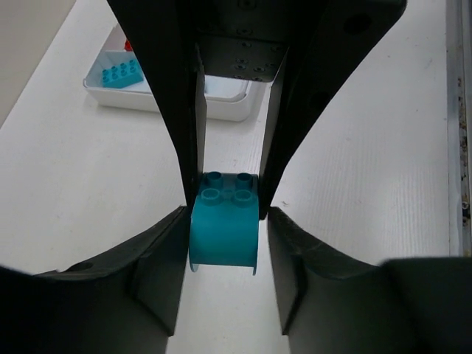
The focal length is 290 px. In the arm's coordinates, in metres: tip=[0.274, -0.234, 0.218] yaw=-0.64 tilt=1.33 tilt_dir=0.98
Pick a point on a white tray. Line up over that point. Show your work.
White tray: pixel (225, 99)
Where the gripper would land: (226, 212)
Gap right in the picture ≈ -0.042 m
Gap up in the picture ≈ 0.208 m
Picture right, in the arm's axes = (cos(yaw), sin(yaw)) = (cos(-0.64), sin(-0.64)) = (0.802, -0.597)
Picture up, in the arm's axes = (-sin(yaw), cos(yaw)) = (0.597, 0.802)
Move = gap right × picture right + gap up × picture up = -0.042 × (0.802, -0.597) + 0.208 × (0.597, 0.802) = (0.090, 0.192) m
Target = tip + move = (0.274, -0.234) + (0.090, 0.192) = (0.364, -0.042) m
Distance to move = √(0.090² + 0.192²) = 0.212 m
Lined up before moving (within 0.02 m)? 0.212 ≥ 0.02, so no
